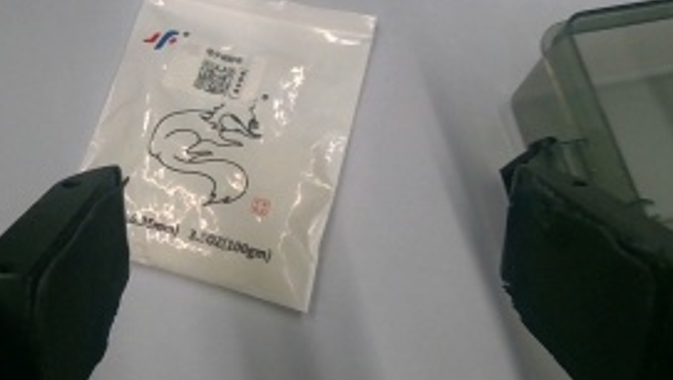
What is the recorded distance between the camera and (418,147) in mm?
167

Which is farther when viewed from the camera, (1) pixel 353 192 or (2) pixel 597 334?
(1) pixel 353 192

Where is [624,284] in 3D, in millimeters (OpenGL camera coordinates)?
(35, -12, -72)

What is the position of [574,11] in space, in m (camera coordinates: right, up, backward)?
(0.077, 0.059, -0.185)

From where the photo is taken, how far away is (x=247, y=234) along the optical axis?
151 mm

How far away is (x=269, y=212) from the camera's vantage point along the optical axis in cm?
15.4

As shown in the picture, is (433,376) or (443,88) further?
(443,88)

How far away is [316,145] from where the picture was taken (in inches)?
6.42

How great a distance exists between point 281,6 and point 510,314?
11.7cm

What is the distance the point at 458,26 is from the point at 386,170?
0.184 ft

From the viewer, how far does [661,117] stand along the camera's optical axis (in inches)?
6.86

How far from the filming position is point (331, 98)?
0.553 feet

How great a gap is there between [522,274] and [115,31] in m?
0.146

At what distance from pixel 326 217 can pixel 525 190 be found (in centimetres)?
7.5

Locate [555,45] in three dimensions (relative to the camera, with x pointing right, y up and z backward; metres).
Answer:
(0.053, 0.035, -0.137)

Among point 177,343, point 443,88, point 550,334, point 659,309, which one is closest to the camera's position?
point 659,309

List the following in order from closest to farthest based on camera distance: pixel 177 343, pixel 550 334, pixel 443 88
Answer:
pixel 550 334, pixel 177 343, pixel 443 88

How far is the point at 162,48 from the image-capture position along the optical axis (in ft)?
0.553

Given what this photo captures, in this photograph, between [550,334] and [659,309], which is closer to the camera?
[659,309]

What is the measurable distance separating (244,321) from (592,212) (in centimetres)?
9.9

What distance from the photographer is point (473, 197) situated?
0.539 feet

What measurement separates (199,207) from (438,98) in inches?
3.18

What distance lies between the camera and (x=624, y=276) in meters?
0.072
